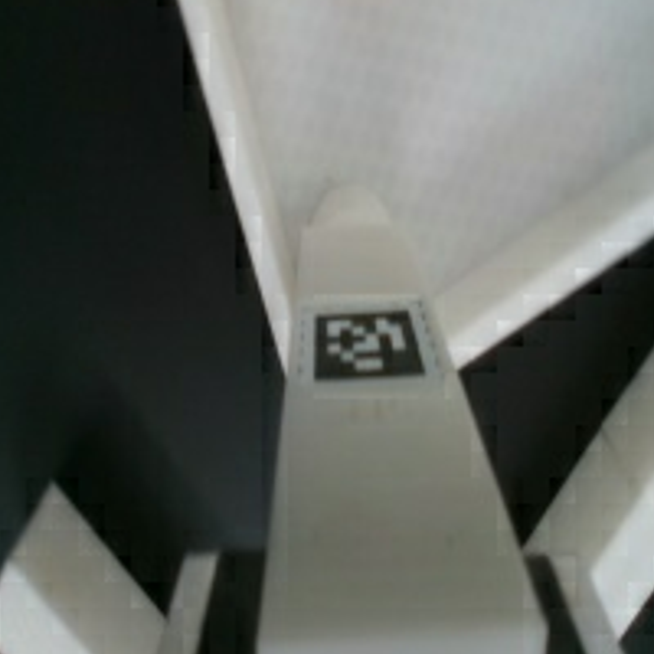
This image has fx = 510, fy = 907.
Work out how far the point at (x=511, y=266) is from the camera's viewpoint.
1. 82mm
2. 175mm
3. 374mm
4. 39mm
2
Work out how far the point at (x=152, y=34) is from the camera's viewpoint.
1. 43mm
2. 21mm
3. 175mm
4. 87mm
3
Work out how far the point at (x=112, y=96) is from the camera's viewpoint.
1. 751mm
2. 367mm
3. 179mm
3
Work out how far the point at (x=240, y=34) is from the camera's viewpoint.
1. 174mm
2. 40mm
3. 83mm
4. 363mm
1
